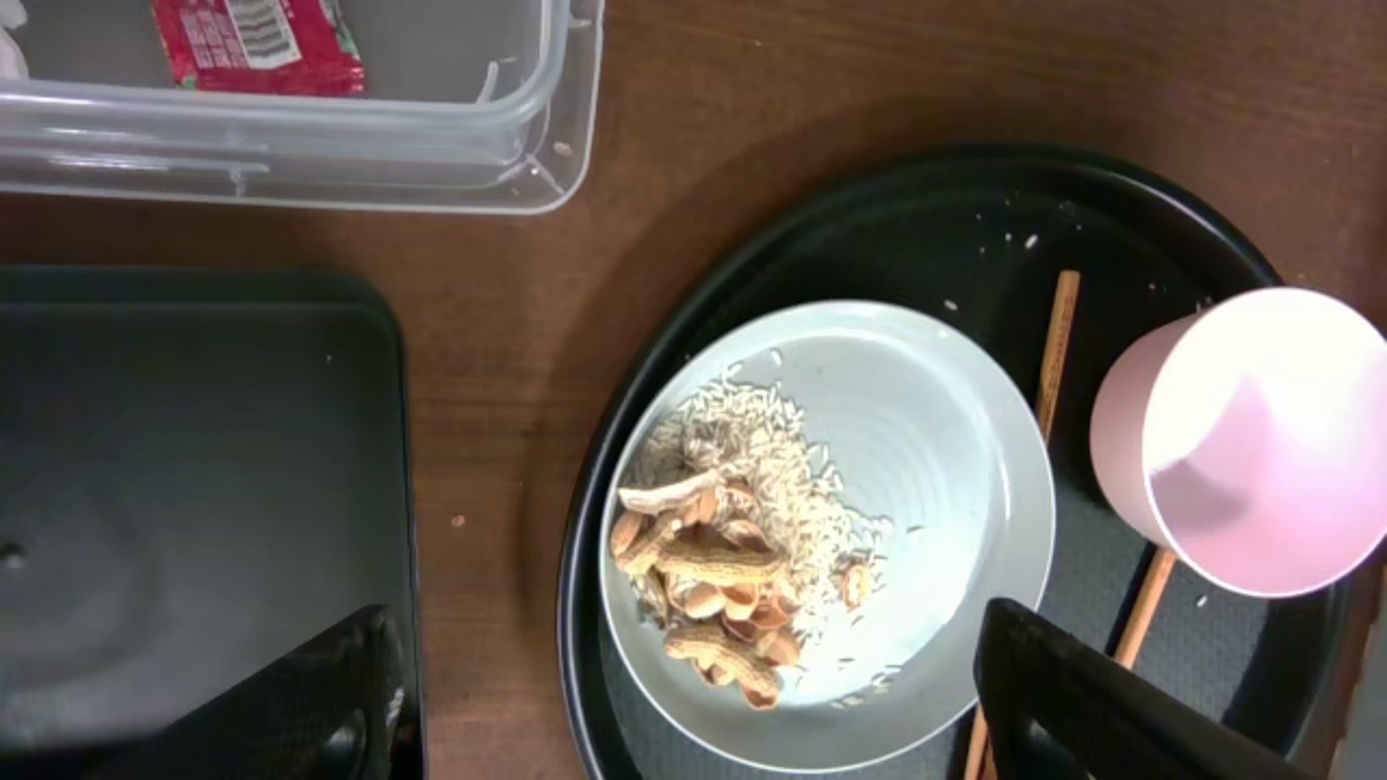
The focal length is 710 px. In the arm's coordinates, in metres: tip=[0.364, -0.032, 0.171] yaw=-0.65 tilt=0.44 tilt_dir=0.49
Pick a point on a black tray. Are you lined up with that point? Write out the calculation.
Black tray: at (913, 239)
Spot straight below the gripper: (606, 459)
Offset right in the picture ≈ 0.125 m
Offset up in the picture ≈ 0.085 m
Picture right, in the arm's axes = (cos(yaw), sin(yaw)) = (cos(-0.65), sin(-0.65)) = (0.796, -0.605)
Picture up, in the arm's axes = (-sin(yaw), cos(yaw)) = (0.605, 0.796)
Move = offset right * picture right + offset up * picture up = 0.125 * (0.796, -0.605) + 0.085 * (0.605, 0.796) = (0.151, -0.008) m
Goal = tip + move = (0.364, -0.032) + (0.151, -0.008) = (0.515, -0.040) m
Length of the move = sqrt(0.151^2 + (-0.008)^2) = 0.151 m
Lined up (within 0.02 m)? 0.151 >= 0.02, so no
